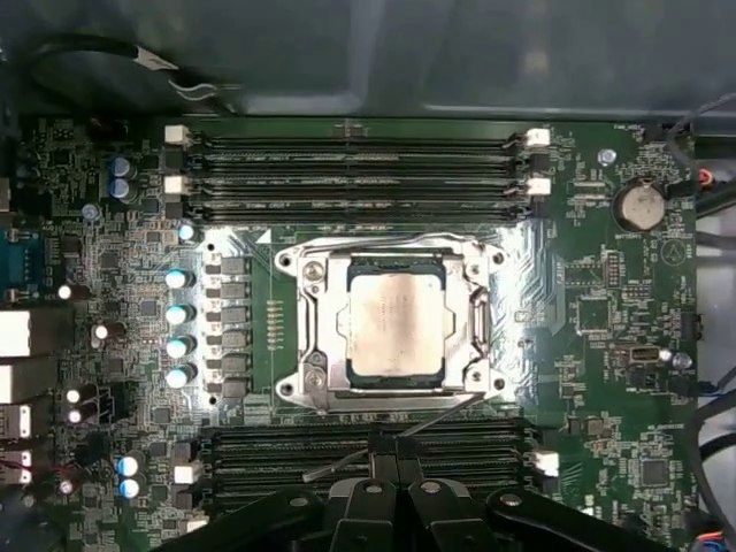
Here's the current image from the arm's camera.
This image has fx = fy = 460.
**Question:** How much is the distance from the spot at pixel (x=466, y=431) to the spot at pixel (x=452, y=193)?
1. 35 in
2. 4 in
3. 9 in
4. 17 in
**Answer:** 2. 4 in

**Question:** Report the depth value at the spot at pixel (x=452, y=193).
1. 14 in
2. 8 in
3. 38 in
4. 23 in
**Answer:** 2. 8 in

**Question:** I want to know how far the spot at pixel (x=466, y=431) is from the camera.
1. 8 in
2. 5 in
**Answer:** 1. 8 in

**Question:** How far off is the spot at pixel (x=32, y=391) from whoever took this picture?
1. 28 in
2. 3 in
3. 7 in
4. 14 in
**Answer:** 3. 7 in

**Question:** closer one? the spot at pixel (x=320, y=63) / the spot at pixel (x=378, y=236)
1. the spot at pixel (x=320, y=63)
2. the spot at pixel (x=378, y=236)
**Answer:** 1. the spot at pixel (x=320, y=63)

